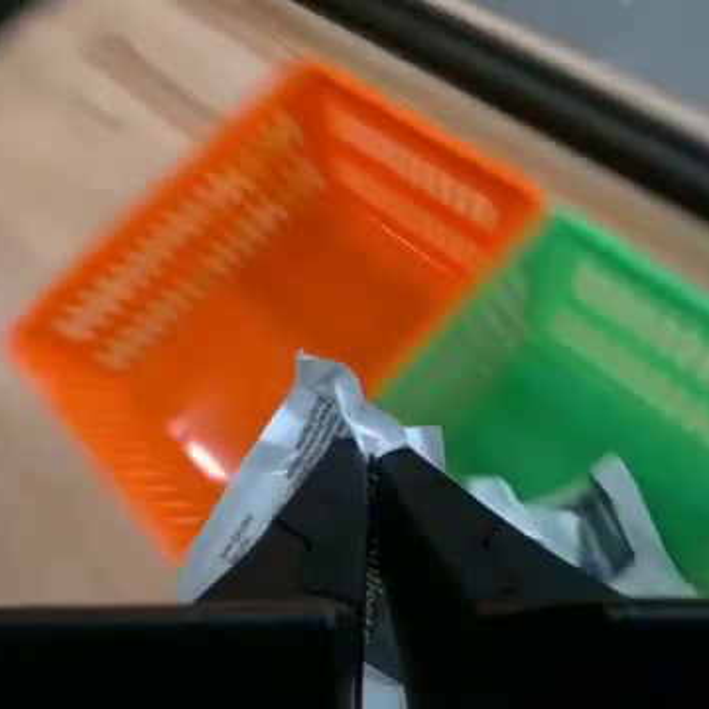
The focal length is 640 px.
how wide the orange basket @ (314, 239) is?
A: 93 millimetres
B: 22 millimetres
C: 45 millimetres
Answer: A
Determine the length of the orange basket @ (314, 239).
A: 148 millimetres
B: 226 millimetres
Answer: A
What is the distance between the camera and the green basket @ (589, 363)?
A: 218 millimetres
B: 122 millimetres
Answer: A
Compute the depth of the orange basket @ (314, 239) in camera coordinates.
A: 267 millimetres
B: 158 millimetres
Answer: A
